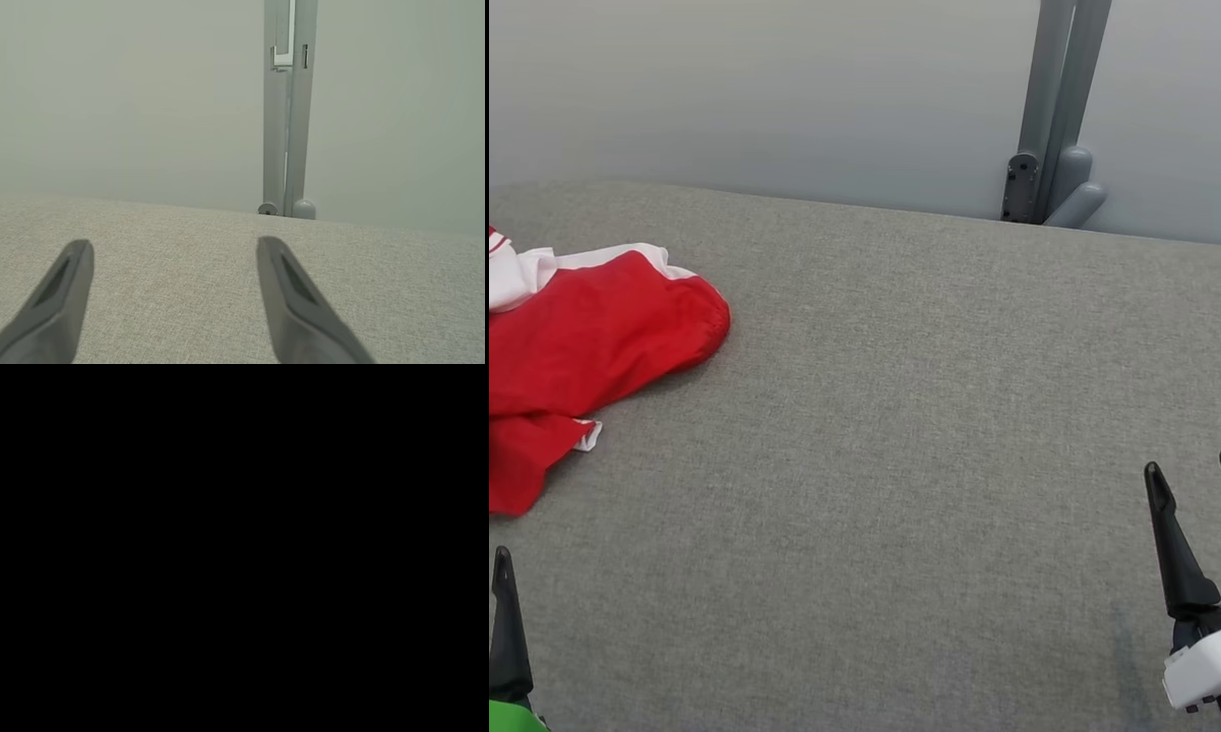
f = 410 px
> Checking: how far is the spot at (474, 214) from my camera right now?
0.725 m
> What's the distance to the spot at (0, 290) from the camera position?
0.312 m
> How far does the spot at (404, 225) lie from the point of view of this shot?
0.754 m
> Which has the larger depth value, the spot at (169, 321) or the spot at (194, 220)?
the spot at (194, 220)
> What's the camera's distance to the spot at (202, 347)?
0.263 m
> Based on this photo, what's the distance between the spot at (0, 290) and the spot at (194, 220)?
0.210 m
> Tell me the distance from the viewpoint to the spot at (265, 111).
0.725 m
